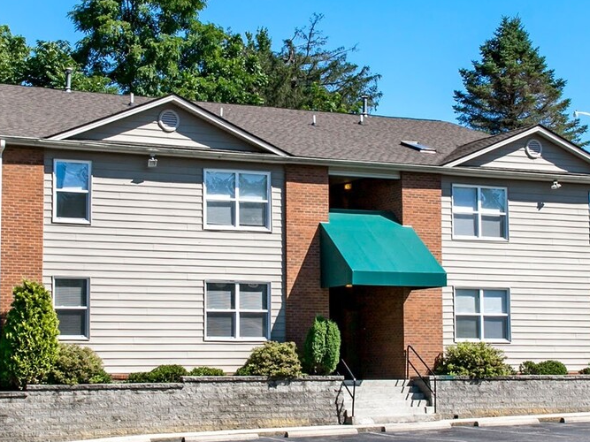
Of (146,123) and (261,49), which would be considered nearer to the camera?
(146,123)

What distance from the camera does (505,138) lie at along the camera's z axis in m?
30.4

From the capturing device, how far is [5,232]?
24.9 metres

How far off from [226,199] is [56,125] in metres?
4.43

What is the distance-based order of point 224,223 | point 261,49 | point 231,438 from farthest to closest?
point 261,49 → point 224,223 → point 231,438

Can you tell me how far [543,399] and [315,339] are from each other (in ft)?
20.1

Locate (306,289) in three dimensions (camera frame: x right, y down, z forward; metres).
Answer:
(0.29, 1.72, 27.94)

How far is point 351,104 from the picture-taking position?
227 feet

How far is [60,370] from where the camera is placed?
940 inches

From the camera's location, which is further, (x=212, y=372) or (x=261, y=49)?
(x=261, y=49)

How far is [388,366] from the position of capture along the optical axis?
95.4 feet

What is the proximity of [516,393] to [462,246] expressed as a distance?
438cm

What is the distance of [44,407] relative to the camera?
898 inches

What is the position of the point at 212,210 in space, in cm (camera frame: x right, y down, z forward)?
(-202, -25, 2749)

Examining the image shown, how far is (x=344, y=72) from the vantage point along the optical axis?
70.8m

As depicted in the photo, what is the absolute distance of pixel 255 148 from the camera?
27.7 meters

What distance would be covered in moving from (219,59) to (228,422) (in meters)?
26.5

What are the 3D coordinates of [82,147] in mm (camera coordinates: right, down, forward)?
(-4893, -1705, 25844)

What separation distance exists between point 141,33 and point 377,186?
2228 cm

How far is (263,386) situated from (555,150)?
450 inches

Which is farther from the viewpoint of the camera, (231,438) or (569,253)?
(569,253)

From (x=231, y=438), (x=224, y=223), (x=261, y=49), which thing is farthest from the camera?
(x=261, y=49)

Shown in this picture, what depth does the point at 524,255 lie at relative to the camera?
30463 mm
